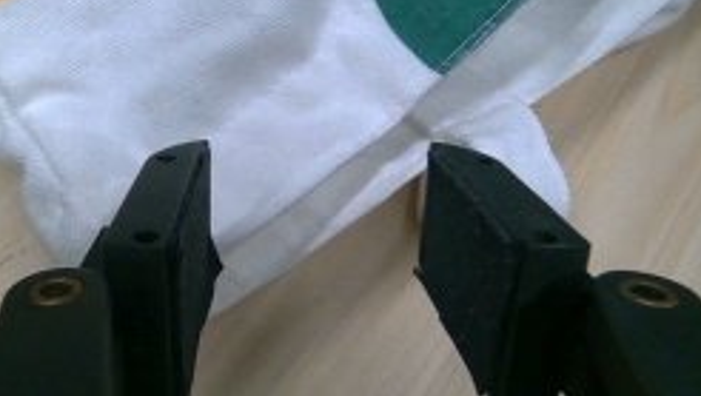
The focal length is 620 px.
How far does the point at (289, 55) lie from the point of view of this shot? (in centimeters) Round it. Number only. 13
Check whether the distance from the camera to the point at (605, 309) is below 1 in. nope
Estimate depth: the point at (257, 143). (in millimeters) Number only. 128
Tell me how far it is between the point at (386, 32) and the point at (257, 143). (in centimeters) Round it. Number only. 4
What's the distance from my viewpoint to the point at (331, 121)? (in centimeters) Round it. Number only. 13
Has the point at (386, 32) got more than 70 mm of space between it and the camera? yep
